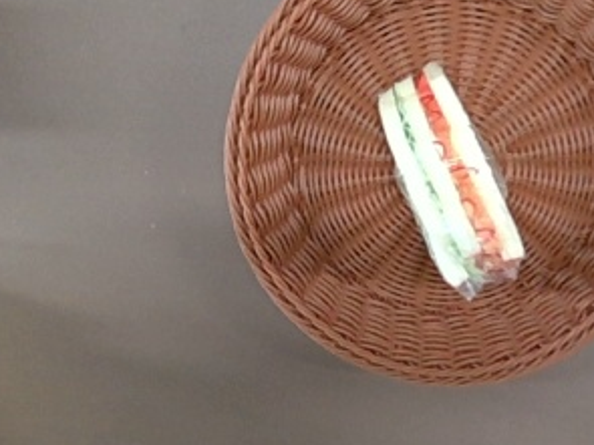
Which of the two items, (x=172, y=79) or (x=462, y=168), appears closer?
(x=462, y=168)

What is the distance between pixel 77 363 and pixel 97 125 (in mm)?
185

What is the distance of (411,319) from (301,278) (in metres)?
0.086

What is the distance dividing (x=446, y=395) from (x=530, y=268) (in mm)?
120

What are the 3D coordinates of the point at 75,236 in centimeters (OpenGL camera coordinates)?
(-16.2, -1.3, -60.4)

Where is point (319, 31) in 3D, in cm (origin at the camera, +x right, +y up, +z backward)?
(1.6, 12.0, -51.9)

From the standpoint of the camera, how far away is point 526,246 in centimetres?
54.1

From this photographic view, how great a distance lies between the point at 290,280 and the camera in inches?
21.27

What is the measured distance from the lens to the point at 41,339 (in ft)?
2.051

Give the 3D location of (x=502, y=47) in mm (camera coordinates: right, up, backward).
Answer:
(135, 114, -519)

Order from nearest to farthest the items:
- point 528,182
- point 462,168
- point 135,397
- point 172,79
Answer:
point 462,168 < point 528,182 < point 172,79 < point 135,397

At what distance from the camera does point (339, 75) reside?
0.540 m

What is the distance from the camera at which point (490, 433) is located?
586 mm

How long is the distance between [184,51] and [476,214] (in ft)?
0.783

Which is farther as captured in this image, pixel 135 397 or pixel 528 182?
pixel 135 397

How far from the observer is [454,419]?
23.17 inches

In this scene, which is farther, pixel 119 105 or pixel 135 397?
pixel 135 397

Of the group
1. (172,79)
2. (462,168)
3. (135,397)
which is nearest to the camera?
(462,168)

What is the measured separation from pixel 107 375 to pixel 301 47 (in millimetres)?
295

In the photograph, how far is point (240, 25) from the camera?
1.820ft

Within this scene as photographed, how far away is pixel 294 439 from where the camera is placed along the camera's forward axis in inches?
24.08

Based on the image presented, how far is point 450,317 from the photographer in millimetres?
559

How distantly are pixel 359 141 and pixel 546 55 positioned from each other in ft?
0.445
